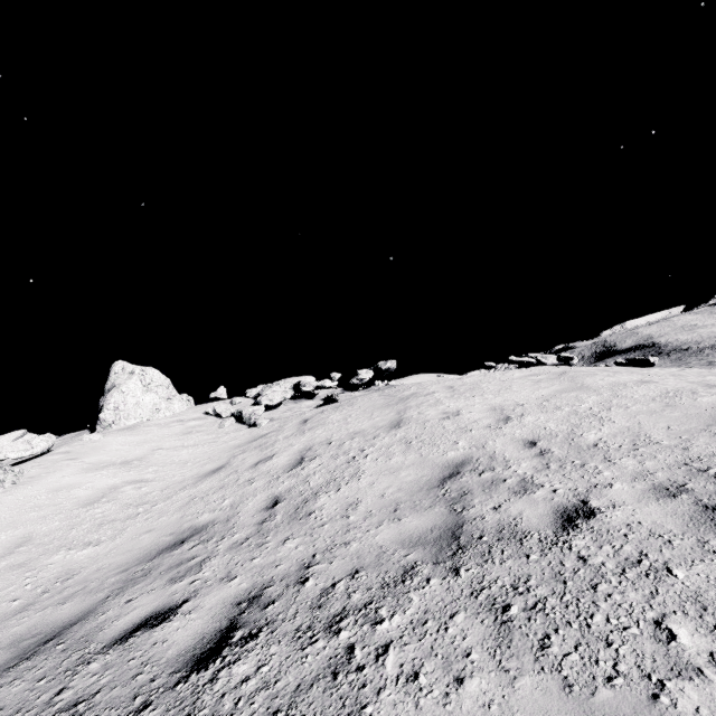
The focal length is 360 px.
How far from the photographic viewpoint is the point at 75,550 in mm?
5578

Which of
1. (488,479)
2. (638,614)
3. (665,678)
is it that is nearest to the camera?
(665,678)

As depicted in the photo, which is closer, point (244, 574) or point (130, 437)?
point (244, 574)

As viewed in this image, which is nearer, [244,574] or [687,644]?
[687,644]

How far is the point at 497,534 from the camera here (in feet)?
11.0

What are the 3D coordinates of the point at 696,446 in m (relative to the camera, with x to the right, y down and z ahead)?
(4.00, 1.05, 4.23)

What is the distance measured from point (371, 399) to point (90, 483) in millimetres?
6870

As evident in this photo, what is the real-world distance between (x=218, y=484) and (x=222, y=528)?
71.6 inches

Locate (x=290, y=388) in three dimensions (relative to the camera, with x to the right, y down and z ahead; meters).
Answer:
(-2.75, 1.25, 14.54)

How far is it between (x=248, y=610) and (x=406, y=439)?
415cm

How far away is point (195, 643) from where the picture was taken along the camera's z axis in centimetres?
291

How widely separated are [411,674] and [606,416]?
547 centimetres

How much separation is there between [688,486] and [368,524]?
10.6 ft

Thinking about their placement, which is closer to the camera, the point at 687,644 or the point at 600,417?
the point at 687,644

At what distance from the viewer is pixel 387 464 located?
5.96 m

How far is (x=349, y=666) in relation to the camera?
2.28 metres

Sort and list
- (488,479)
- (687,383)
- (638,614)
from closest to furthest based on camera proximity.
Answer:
(638,614) → (488,479) → (687,383)

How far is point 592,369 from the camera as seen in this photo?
9.88m

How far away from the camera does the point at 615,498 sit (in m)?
3.49

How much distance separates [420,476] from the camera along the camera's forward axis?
534cm

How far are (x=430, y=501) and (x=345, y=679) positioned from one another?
2.53m

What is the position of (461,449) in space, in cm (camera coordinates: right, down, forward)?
(169, 149, 585)

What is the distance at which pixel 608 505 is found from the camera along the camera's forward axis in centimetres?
340
